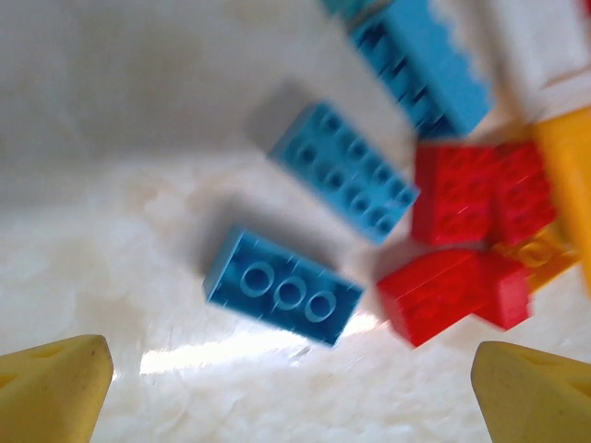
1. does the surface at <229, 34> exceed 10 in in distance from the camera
no
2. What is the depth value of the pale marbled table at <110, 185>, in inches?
5.7 in
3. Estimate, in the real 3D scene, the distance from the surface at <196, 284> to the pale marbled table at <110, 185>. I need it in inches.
2.2 in
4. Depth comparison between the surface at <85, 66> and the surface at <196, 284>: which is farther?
the surface at <196, 284>
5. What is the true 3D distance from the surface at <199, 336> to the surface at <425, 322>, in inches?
4.3 in
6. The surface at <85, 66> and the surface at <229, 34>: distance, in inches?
2.3 in
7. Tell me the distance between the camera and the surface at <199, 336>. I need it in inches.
6.6 in
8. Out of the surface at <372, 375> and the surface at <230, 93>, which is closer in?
the surface at <230, 93>
